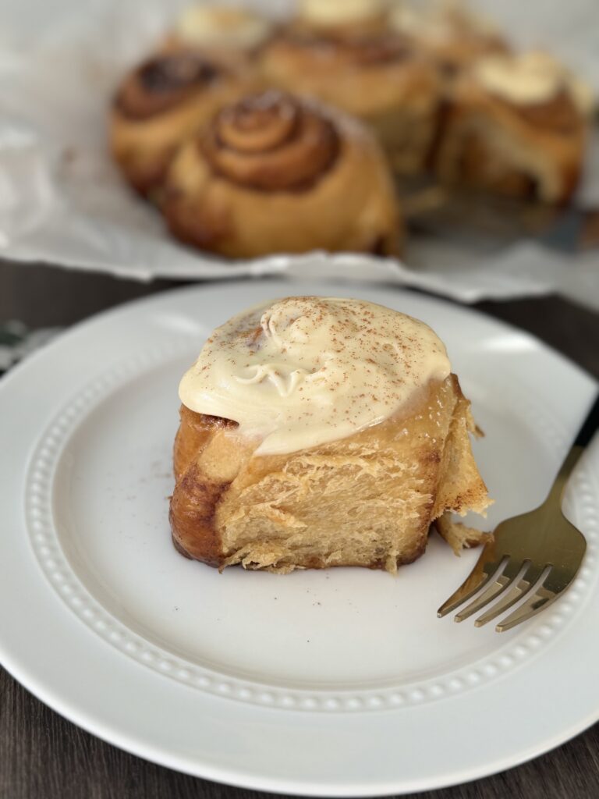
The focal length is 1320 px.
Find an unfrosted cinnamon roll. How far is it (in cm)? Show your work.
Position in the image: (281, 183)
Edges: (168, 176), (393, 189)
Apparent size = sqrt((393 - 168)^2 + (189 - 176)^2) = 225 px
True size ≈ 8.9 cm
Depth = focal length * true size / apparent size = 1320 * 8.9 / 225 = 52.2 cm
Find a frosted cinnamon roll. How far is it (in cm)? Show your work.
Position in the image: (321, 440)
Edges: (175, 462), (472, 421)
Apparent size = sqrt((472 - 175)^2 + (462 - 421)^2) = 300 px
True size ≈ 8.3 cm
Depth = focal length * true size / apparent size = 1320 * 8.3 / 300 = 36.5 cm
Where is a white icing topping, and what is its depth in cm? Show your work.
Position in the image: (310, 371)
Edges: (178, 388), (444, 352)
Apparent size = sqrt((444 - 178)^2 + (388 - 352)^2) = 268 px
True size ≈ 7.3 cm
Depth = focal length * true size / apparent size = 1320 * 7.3 / 268 = 36.0 cm
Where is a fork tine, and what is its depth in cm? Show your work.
Position in the image: (512, 594)
Edges: (476, 626), (543, 566)
Apparent size = sqrt((543 - 476)^2 + (626 - 566)^2) = 90 px
True size ≈ 2.4 cm
Depth = focal length * true size / apparent size = 1320 * 2.4 / 90 = 35.2 cm
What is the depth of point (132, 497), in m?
0.392
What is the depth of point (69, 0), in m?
0.688
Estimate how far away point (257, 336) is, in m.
0.374
